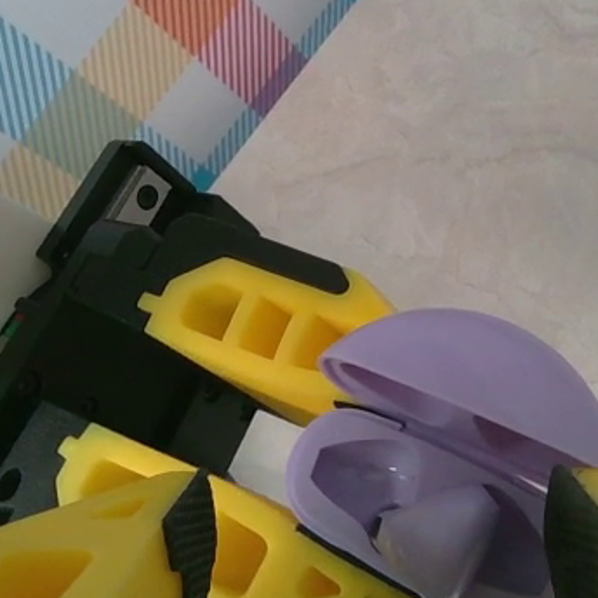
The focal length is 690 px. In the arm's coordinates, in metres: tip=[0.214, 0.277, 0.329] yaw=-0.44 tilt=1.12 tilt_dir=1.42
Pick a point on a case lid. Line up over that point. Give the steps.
Case lid: at (465, 376)
Spot straight below the gripper: (407, 515)
Offset right in the picture ≈ 0.014 m
Offset up in the picture ≈ 0.015 m
Picture right, in the arm's axes = (cos(yaw), sin(yaw)) = (cos(-0.44), sin(-0.44)) = (0.905, -0.426)
Picture up, in the arm's axes = (-sin(yaw), cos(yaw)) = (0.426, 0.905)
Move = offset right × picture right + offset up × picture up = 0.014 × (0.905, -0.426) + 0.015 × (0.426, 0.905) = (0.019, 0.008) m
Target = tip + move = (0.214, 0.277) + (0.019, 0.008) = (0.233, 0.285) m
Length of the move = √(0.019² + 0.008²) = 0.021 m
Already lined up (within 0.02 m)? 0.021 ≥ 0.02, so no
